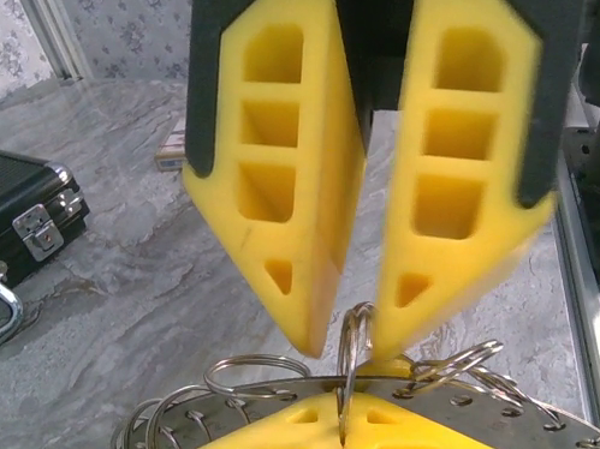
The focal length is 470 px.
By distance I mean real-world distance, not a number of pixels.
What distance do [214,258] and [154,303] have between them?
0.057 metres

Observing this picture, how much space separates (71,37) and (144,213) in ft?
1.716

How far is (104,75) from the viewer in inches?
33.04

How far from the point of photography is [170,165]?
1.597ft

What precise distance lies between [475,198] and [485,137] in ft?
0.034

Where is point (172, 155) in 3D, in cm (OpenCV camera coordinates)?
(-12.6, -6.8, 48.1)

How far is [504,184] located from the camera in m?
0.072

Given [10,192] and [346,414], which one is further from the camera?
[10,192]

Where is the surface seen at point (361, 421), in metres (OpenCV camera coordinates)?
(0.010, 0.033, 0.076)

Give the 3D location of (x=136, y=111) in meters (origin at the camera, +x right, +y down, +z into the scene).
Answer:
(-0.208, -0.144, 0.622)

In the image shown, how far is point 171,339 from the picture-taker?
1.040 ft

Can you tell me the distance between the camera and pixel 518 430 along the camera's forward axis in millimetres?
103

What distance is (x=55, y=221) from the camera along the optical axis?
1.276ft

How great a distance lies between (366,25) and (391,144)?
376 mm

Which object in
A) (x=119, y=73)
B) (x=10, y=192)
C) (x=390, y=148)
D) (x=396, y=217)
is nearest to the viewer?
(x=396, y=217)

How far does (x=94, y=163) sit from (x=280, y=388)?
0.484 m

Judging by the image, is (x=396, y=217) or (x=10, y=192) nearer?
(x=396, y=217)

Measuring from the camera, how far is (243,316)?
32.4 cm

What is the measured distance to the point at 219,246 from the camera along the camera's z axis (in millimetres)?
386

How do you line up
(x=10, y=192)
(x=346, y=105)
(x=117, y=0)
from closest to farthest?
(x=346, y=105), (x=10, y=192), (x=117, y=0)

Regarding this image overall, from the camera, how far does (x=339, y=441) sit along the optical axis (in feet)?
0.229

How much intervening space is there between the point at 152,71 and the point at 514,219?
0.827 m

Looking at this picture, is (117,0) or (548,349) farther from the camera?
(117,0)
